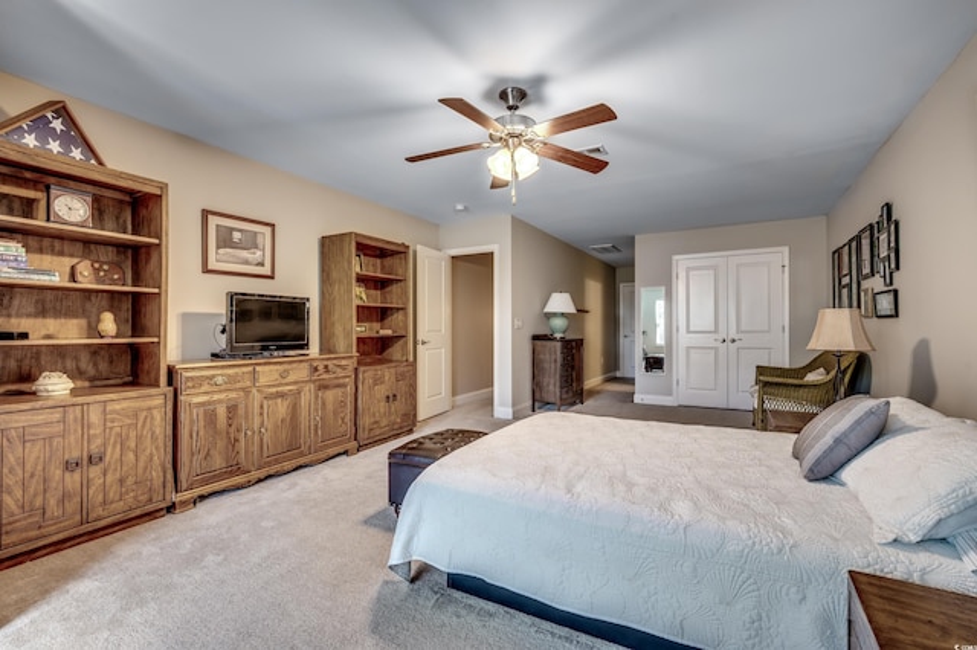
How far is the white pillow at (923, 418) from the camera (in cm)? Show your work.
Edges: (883, 432), (954, 420)
Physical span ≈ 28.4 cm
Span in the image = sqrt((954 - 883)^2 + (432 - 420)^2) = 72 px
Focal length ≈ 440 px
Distance from the camera = focal length * physical span / span in the image = 440 * 28.4 / 72 = 173.6 cm
